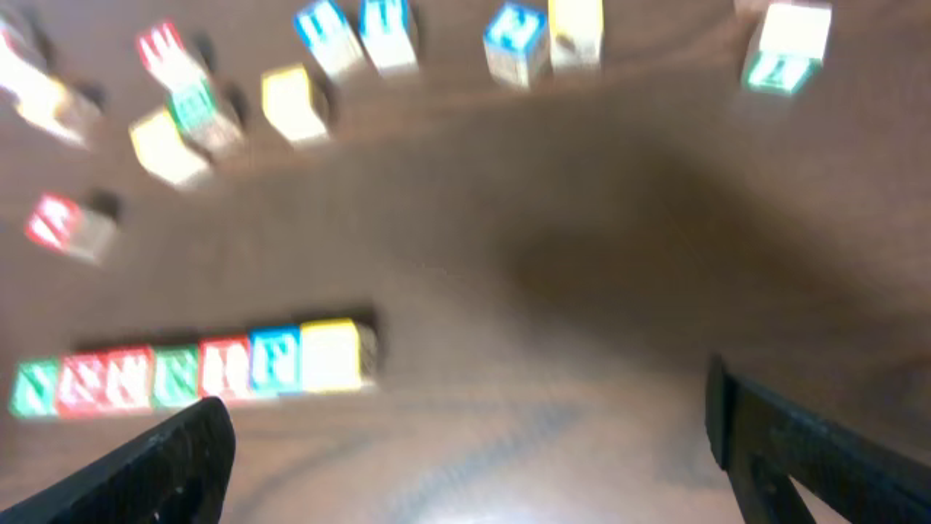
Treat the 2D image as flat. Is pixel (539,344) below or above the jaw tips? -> Above
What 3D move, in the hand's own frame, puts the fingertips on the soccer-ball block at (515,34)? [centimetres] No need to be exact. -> 3 centimetres right, 8 centimetres up, 23 centimetres forward
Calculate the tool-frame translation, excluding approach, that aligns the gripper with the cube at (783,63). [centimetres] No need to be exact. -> 17 centimetres right, 6 centimetres up
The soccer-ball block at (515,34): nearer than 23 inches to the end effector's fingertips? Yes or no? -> Yes
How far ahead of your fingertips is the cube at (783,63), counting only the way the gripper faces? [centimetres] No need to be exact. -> 20 centimetres
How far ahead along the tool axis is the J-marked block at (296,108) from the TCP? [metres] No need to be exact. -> 0.23 metres
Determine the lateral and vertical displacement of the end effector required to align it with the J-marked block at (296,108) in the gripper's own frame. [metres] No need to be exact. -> 0.10 metres left, 0.04 metres up
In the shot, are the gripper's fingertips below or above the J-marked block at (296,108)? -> Below
